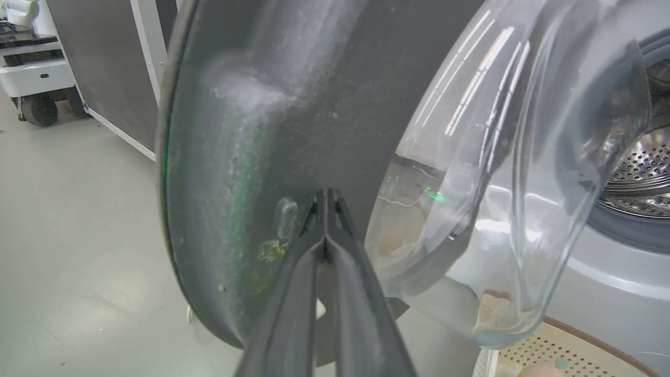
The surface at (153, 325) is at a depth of 534 millimeters.
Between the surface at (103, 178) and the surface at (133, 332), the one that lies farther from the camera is the surface at (103, 178).
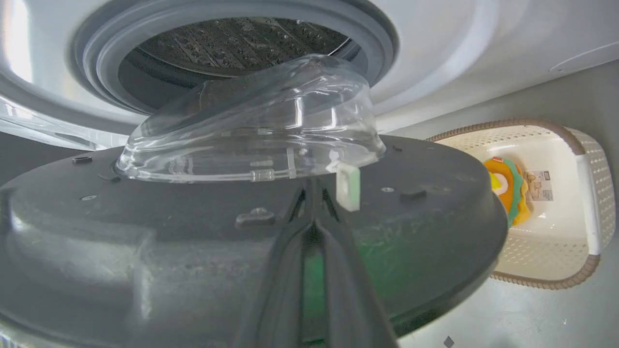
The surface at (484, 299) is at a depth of 538 millimeters.
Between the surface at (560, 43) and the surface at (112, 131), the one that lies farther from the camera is the surface at (112, 131).
